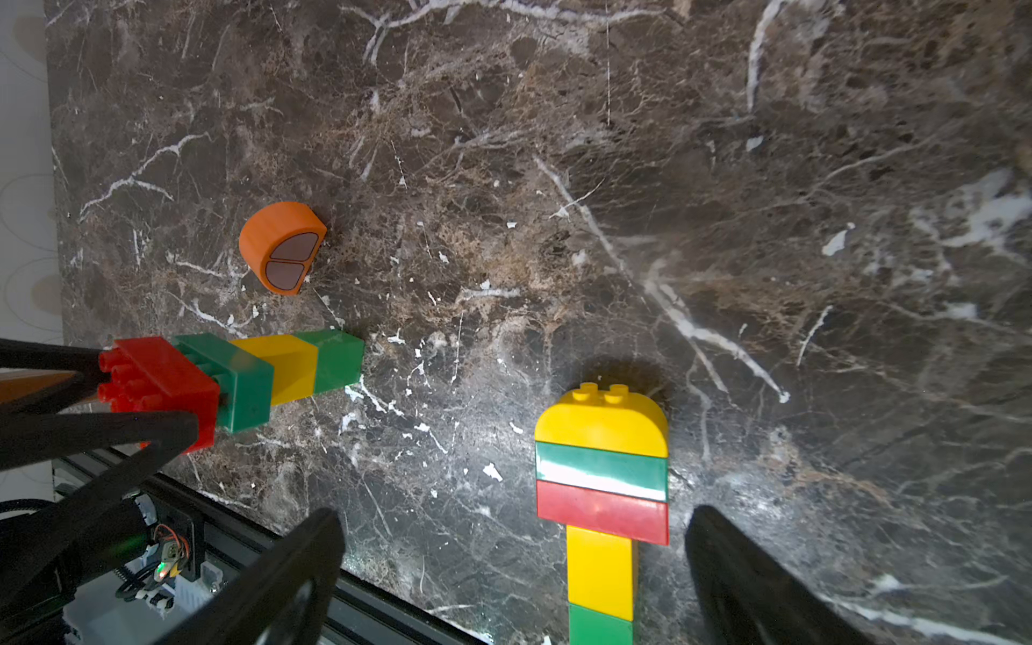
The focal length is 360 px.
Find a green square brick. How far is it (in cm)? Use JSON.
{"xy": [242, 374], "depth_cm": 18.7}
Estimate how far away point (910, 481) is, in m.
0.152
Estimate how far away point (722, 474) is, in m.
0.181
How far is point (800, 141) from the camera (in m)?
0.160
